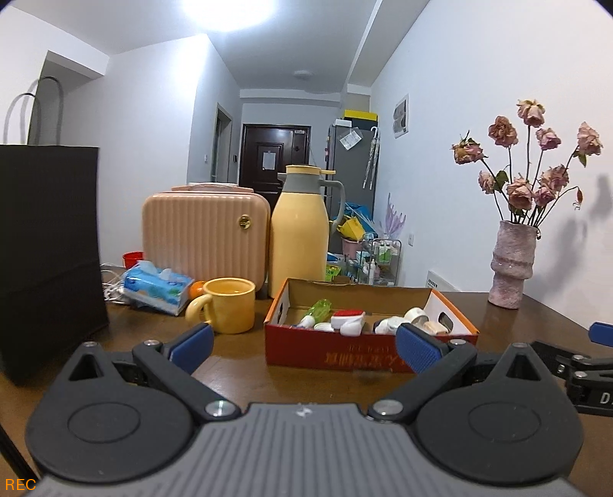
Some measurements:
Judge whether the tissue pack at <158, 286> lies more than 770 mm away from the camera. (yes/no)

no

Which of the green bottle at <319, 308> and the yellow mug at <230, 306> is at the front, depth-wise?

Closer: the yellow mug

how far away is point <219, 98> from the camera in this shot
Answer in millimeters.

Roughly 3223 mm.

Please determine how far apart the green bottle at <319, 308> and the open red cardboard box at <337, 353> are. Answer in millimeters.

It's about 179 mm.

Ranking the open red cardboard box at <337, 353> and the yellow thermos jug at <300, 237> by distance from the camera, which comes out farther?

The yellow thermos jug is further away.

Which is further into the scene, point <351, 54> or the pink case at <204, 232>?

That's point <351, 54>.

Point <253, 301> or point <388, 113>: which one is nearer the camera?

Pretty sure it's point <253, 301>.

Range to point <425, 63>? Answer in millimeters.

Estimated at 1610 mm.

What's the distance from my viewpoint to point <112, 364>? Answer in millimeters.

Roughly 70 mm.

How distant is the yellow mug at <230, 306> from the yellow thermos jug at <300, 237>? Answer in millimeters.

approx 232 mm

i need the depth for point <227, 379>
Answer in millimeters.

Its depth is about 356 mm.

